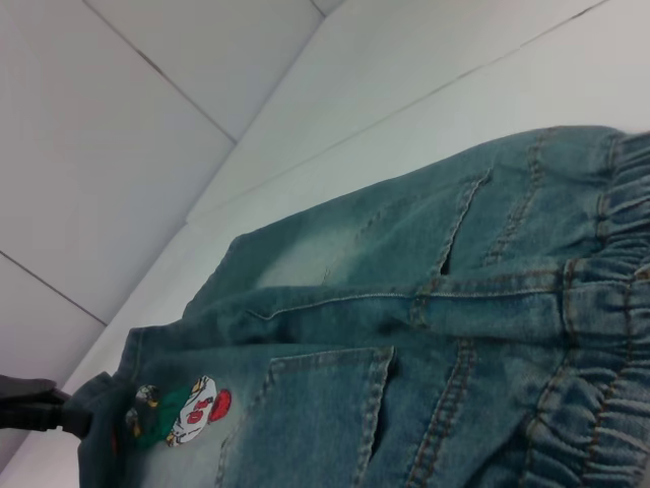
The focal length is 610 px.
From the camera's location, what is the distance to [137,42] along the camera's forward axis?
0.986 metres

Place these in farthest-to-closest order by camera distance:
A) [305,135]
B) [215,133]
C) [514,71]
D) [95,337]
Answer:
[215,133] > [95,337] > [305,135] > [514,71]

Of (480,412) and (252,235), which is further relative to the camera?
(252,235)

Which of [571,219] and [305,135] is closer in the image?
[571,219]

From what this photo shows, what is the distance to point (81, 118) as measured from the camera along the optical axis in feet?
3.021

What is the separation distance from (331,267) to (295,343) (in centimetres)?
8.5

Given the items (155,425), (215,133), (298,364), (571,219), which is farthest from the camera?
(215,133)

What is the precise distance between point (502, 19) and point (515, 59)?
3.79 inches

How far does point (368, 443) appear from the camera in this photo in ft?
1.006

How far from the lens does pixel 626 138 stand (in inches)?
12.56

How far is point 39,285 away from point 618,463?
2.701 ft

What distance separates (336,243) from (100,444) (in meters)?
0.263

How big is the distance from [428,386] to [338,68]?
0.691m

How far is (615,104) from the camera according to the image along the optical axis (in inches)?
13.92

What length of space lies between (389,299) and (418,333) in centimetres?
2.7

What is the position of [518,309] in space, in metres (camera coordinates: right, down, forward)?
(0.085, 0.029, 0.279)

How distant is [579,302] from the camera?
0.260m

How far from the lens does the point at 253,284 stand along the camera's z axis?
58.3cm

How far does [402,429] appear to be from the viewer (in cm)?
29.6

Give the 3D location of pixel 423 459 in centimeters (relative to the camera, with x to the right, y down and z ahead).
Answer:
(4.1, 9.5, 27.5)

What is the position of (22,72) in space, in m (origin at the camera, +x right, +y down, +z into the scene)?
(-0.435, -0.243, 0.877)

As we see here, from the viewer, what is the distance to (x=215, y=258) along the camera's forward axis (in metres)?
0.735

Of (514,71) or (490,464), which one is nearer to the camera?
(490,464)
